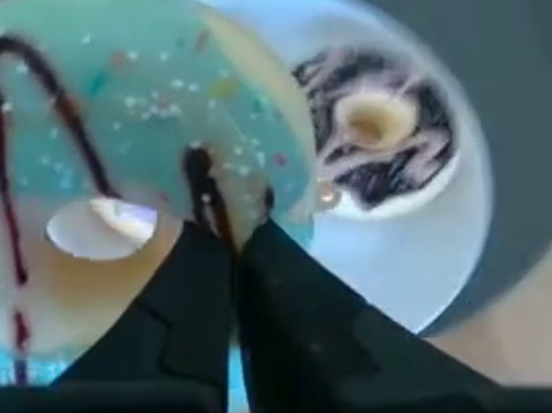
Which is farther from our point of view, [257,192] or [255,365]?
[257,192]

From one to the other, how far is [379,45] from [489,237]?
10.2 cm

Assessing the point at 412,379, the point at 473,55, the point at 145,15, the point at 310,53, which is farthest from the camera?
the point at 473,55

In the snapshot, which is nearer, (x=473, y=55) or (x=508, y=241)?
(x=508, y=241)

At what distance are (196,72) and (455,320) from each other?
223mm

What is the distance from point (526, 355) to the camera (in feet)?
0.978

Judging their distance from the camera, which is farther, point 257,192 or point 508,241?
point 508,241

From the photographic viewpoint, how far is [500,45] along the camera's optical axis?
1.221 ft

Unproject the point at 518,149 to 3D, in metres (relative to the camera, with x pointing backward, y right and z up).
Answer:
(-0.343, 0.115, 0.029)

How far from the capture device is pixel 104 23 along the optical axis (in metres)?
0.102

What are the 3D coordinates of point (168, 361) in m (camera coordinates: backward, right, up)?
(-0.063, -0.010, -0.015)

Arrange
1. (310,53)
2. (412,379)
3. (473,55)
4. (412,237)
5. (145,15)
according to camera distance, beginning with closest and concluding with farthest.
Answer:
(412,379)
(145,15)
(412,237)
(310,53)
(473,55)

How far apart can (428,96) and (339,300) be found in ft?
0.797

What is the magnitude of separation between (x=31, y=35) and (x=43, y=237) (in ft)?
0.120

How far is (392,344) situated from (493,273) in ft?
0.832

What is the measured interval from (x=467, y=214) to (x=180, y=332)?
245mm

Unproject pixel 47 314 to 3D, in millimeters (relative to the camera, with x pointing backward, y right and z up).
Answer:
(-120, -42, -20)

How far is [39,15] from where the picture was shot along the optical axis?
0.333ft

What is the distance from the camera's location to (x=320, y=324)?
0.241ft

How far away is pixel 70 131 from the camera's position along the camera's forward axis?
10.5 centimetres

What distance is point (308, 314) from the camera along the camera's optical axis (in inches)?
2.99

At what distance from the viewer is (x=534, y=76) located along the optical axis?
366 millimetres

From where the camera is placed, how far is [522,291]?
31.1cm
